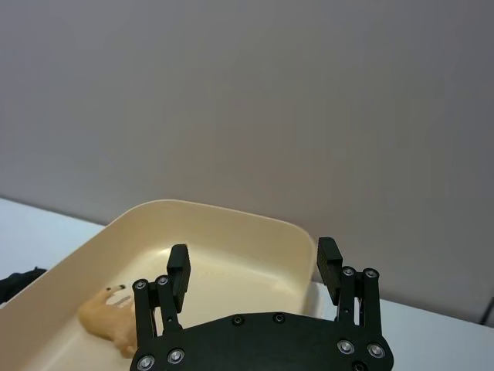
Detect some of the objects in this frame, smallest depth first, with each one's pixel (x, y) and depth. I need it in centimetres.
1. tan toy animal: [113, 323]; 31.5 cm
2. black cloth: [11, 286]; 33.9 cm
3. beige plastic bin: [241, 262]; 39.7 cm

